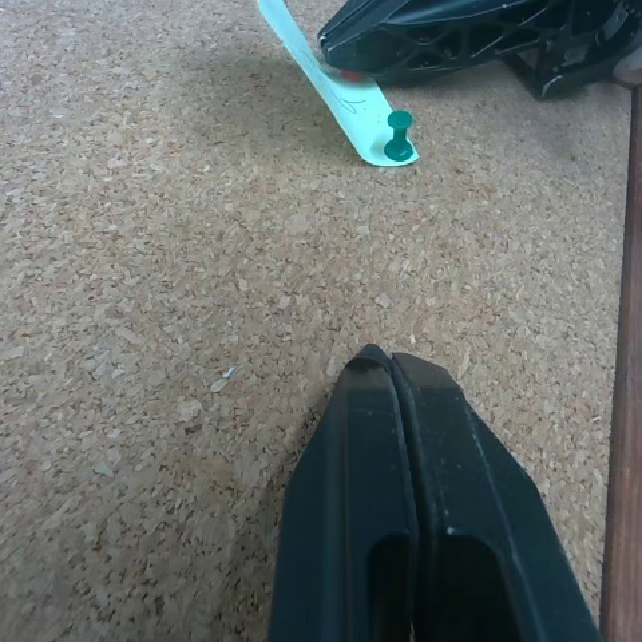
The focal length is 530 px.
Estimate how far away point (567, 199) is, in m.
0.153
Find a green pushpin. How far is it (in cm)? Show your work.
Position in the image: (397, 131)
Endpoints: (398, 111), (398, 161)
Apparent span = 161 - 111 = 50 px
Actual span ≈ 1.3 cm
Depth = focal length · actual span / apparent span = 530 · 1.3 / 50 = 13.8 cm
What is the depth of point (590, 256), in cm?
14.0
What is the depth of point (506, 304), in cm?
12.3
